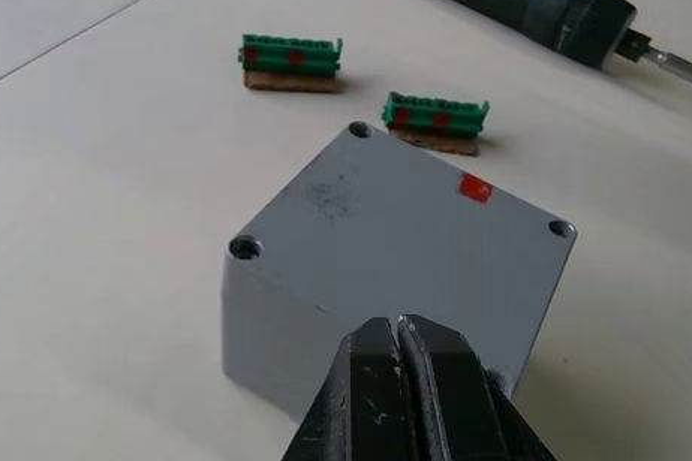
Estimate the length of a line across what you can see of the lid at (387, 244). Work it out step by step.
Actual size ≈ 7.5 cm
Edges: (278, 193), (542, 318)
Size in pixels = √((542 - 278)² + (318 - 193)²) = 292 px
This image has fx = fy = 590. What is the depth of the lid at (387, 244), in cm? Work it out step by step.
Depth = focal length · actual size / size in pixels = 590 · 7.5 / 292 = 15.2 cm
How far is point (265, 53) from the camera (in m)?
0.263
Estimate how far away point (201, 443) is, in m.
0.162
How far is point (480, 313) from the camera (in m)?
0.142
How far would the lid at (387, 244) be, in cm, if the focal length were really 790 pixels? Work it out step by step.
Depth = focal length · actual size / size in pixels = 790 · 7.5 / 292 = 20.3 cm
